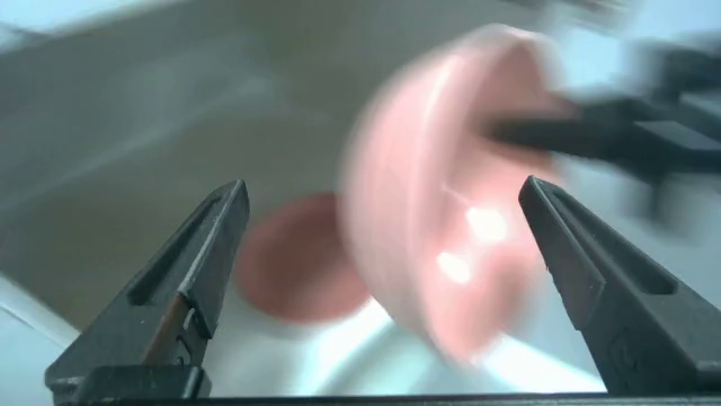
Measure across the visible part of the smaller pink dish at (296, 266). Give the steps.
Physical span ≈ 10.7 cm
Opposite edges: (237, 287), (343, 250)
Apparent span = √((343 - 237)² + (287 - 250)²) = 112 px
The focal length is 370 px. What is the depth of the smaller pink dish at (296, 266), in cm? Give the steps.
Distance from the camera = focal length × physical span / apparent span = 370 × 10.7 / 112 = 35.3 cm
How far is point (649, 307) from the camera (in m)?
0.07
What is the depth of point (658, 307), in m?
0.07
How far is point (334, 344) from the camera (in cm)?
32.0
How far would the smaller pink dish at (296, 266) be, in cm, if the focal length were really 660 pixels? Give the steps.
Distance from the camera = focal length × physical span / apparent span = 660 × 10.7 / 112 = 63.1 cm
